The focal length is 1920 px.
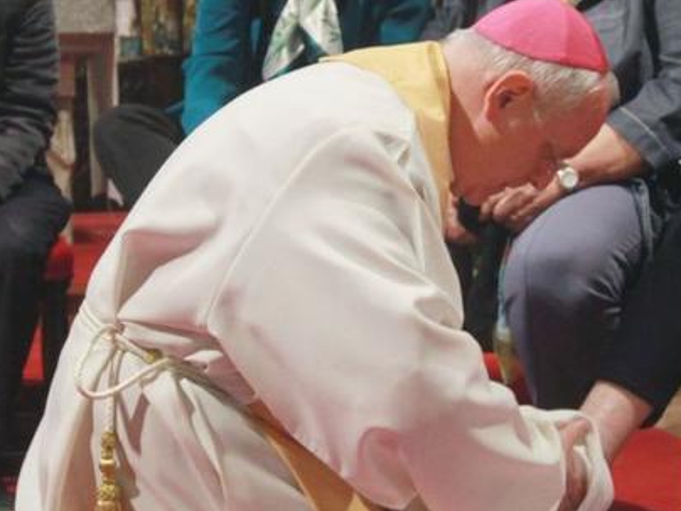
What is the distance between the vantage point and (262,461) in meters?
2.74

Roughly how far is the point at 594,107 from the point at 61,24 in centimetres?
405

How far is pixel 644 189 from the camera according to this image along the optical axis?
419 cm

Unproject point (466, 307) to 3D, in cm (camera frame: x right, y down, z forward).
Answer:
(31, 13, 470)

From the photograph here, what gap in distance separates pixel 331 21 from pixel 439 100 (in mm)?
2130

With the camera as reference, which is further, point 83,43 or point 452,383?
point 83,43

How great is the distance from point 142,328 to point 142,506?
27cm

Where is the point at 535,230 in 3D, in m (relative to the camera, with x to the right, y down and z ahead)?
(0.41, -0.05, 4.04)

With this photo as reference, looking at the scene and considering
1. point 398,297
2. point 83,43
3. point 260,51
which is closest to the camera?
point 398,297

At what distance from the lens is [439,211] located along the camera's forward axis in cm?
271

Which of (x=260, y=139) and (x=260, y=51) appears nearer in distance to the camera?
(x=260, y=139)

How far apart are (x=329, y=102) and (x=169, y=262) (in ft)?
1.08

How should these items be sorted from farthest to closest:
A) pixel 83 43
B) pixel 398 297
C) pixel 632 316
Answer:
pixel 83 43, pixel 632 316, pixel 398 297

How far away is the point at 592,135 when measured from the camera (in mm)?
2905

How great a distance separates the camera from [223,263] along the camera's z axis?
2591mm

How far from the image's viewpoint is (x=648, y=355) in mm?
3653

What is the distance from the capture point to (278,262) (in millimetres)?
2511

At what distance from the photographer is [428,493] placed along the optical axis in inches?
103

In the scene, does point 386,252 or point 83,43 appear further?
point 83,43

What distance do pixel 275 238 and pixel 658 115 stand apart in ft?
6.04

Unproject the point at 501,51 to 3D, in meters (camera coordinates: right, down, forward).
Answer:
(0.24, -0.30, 2.80)

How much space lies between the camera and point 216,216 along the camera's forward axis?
2.63 meters

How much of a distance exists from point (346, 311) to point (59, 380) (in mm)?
691
